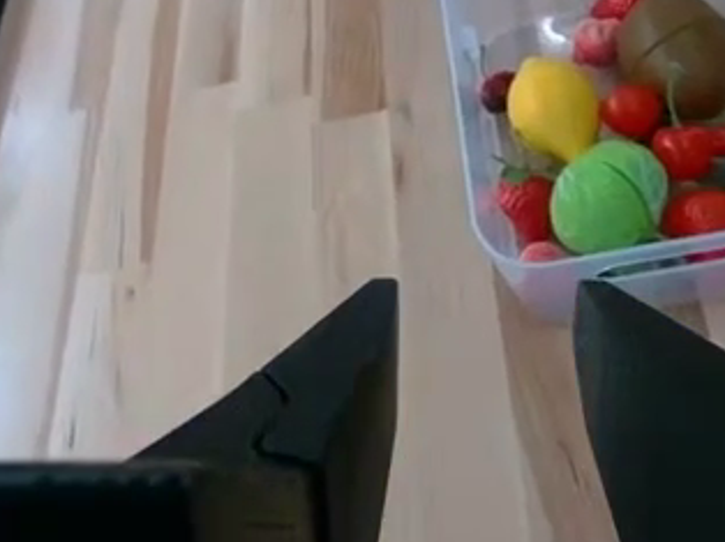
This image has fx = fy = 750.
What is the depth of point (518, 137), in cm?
35.4
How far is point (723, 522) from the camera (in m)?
0.065
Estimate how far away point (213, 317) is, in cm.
36.7
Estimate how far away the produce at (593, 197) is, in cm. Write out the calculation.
Real size ≈ 4.6 cm
Opposite edges: (552, 197), (666, 197)
Apparent size = 666 − 552 = 114 px
Distance = focal length × real size / apparent size = 750 × 4.6 / 114 = 30.3 cm
